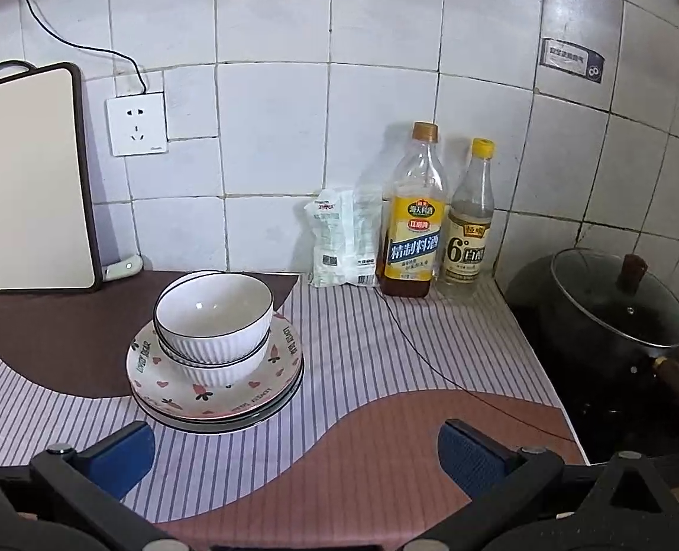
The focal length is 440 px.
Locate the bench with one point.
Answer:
(361, 365)

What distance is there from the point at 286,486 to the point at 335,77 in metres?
0.487

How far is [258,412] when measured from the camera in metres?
0.407

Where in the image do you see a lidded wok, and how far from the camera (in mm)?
(615, 311), 507 mm

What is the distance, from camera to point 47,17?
43.2 cm

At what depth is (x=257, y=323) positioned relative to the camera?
0.388 m

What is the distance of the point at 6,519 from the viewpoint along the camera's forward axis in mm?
46

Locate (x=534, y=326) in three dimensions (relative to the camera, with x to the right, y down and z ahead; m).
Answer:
(0.294, 0.070, 0.607)

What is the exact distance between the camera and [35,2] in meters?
0.416

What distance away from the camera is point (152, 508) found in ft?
1.060

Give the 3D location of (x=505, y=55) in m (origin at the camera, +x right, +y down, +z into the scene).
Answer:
(0.238, -0.313, 0.528)

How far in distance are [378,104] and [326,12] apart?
0.474ft

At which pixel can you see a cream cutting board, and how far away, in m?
[27, 178], 0.517 m

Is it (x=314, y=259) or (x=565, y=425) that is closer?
(x=565, y=425)

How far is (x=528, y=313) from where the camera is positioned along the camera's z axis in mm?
680

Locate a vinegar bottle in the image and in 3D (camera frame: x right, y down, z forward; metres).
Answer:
(470, 217), at (0.182, -0.082, 0.583)

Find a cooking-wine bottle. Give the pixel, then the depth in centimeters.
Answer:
(411, 210), 56.9 centimeters

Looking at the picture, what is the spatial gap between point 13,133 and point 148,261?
1.004 feet

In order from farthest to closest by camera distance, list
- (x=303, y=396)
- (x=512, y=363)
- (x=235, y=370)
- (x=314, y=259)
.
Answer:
(x=314, y=259) → (x=512, y=363) → (x=303, y=396) → (x=235, y=370)

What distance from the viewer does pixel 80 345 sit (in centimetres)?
49.5

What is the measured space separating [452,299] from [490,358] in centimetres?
12.9

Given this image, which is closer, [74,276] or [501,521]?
[501,521]
